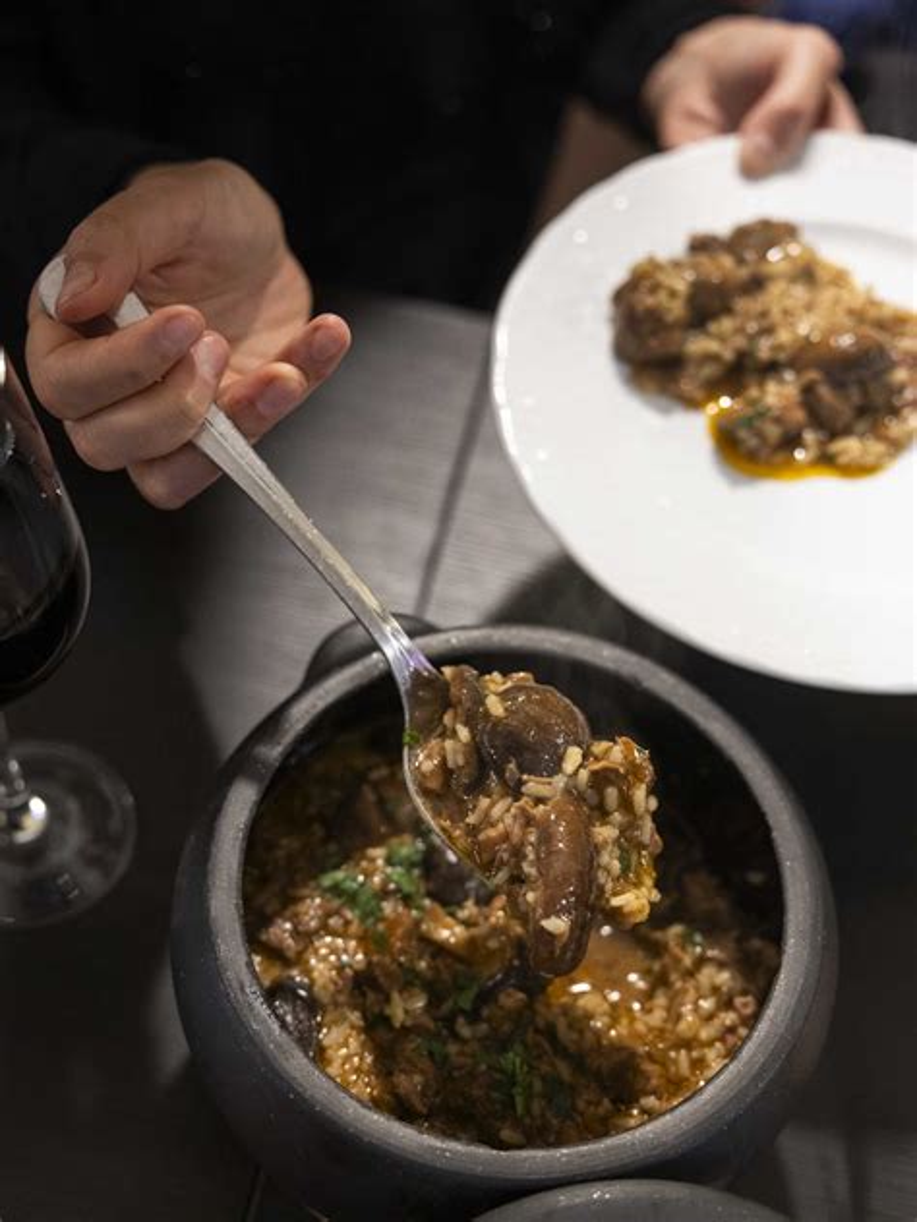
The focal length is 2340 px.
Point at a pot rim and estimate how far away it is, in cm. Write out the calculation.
Position in the image: (538, 1159)
Edges: (184, 880), (817, 990)
Span in pixels = √((817 - 184)² + (990 - 880)²) = 642 px
True span ≈ 17.0 cm
Distance = focal length × true span / span in pixels = 2340 × 17.0 / 642 = 62.0 cm
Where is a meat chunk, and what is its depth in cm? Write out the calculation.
Position in the image: (562, 886)
Edges: (556, 975), (567, 795)
Span in pixels = √((567 - 556)² + (975 - 795)²) = 180 px
True span ≈ 4.8 cm
Distance = focal length × true span / span in pixels = 2340 × 4.8 / 180 = 62.4 cm
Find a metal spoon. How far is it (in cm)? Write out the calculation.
Position in the image: (318, 552)
Edges: (62, 261), (451, 847)
Span in pixels = √((451 - 62)² + (847 - 261)²) = 703 px
True span ≈ 20.1 cm
Distance = focal length × true span / span in pixels = 2340 × 20.1 / 703 = 66.9 cm
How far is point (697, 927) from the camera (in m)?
0.701
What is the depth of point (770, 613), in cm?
79.8
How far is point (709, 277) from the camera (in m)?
0.907
